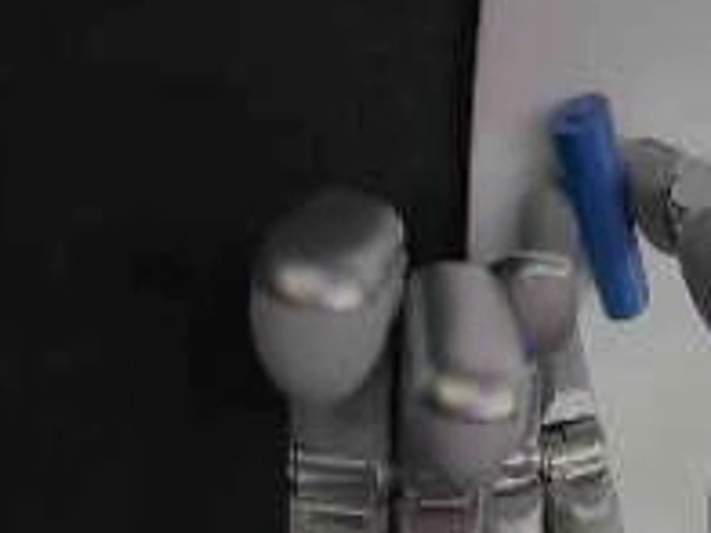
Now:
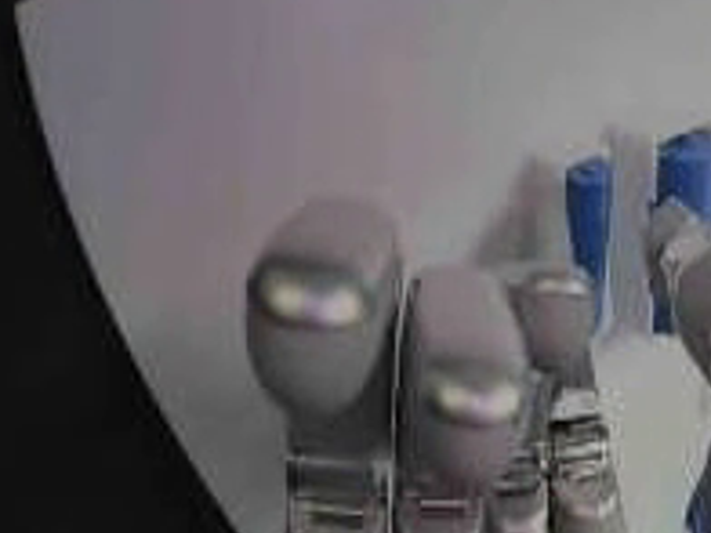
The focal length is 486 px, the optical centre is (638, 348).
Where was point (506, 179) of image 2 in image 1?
out of view
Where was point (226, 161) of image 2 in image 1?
out of view
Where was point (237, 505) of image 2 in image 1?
[474, 198]
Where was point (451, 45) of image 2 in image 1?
out of view
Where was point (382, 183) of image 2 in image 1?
out of view
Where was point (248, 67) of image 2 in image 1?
out of view
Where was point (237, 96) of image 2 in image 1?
out of view
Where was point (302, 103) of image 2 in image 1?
out of view
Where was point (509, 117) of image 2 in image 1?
out of view
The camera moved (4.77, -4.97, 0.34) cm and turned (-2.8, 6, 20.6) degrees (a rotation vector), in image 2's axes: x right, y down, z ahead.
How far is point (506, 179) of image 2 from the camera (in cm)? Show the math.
In image 1: out of view, so can't triangulate
Estimated depth ≈ 13.3 cm
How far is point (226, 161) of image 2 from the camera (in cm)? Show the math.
In image 1: out of view, so can't triangulate
Estimated depth ≈ 7.6 cm
